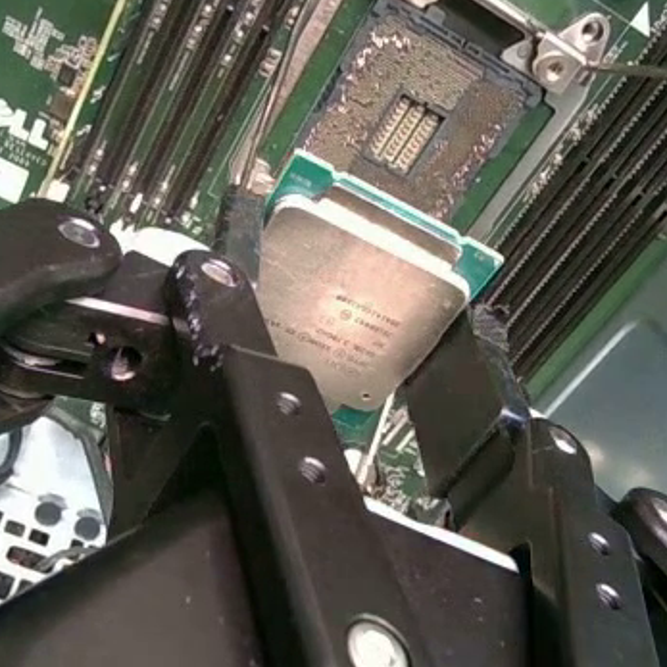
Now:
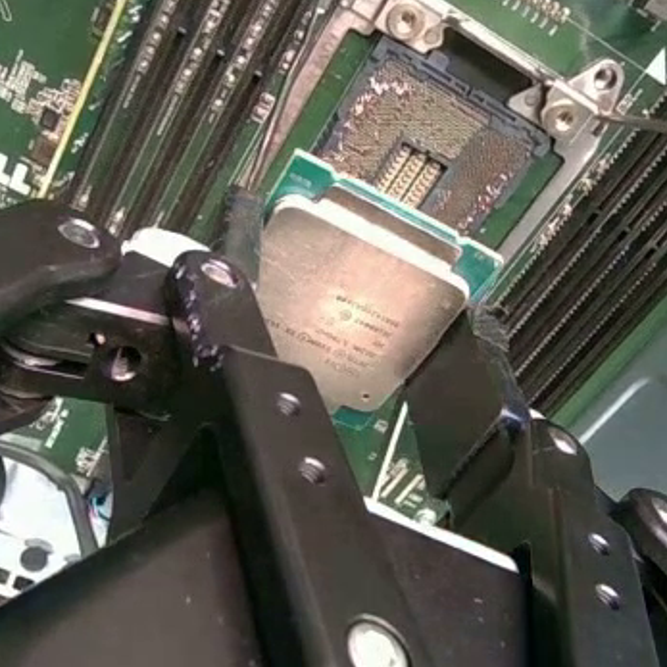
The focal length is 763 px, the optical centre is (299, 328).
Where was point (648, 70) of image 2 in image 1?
[633, 22]
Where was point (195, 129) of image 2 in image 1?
[205, 84]
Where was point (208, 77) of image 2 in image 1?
[218, 33]
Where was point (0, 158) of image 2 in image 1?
[20, 114]
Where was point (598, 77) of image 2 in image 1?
[586, 31]
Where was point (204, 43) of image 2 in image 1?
[214, 0]
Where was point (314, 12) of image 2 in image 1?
out of view
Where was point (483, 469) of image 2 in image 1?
on the gripper
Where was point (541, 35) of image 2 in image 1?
out of view
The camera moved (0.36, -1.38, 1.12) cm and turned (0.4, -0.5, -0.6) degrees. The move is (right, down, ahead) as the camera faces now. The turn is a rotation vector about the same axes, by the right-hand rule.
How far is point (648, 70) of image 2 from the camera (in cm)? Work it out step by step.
In image 1: (633, 22)
Lens distortion: small
Without the rotation = (633, 22) rotated by (-0.4, 0.5, 0.6) degrees = (643, 31)
Shift in y = 31 − 70 = -39 px
Pixels from centre = 31 − 328 = -297 px
Depth = (focal length × move down − pixels from centre × move ahead) / shift = (763 × (-1.38) − (-297) × 1.12) / (-39) = (-1052.94 − (-332.64)) / (-39) = -720.3 / (-39) = 18.5 cm
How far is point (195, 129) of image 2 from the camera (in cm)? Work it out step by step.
In image 1: (205, 84)
Lens distortion: small
Without the rotation = (205, 84) rotated by (-0.4, 0.5, 0.6) degrees = (214, 89)
Shift in y = 89 − 129 = -40 px
Pixels from centre = 89 − 328 = -239 px
Depth = (focal length × move down − pixels from centre × move ahead) / shift = (763 × (-1.38) − (-239) × 1.12) / (-40) = (-1052.94 − (-267.68)) / (-40) = -785.26 / (-40) = 19.6 cm
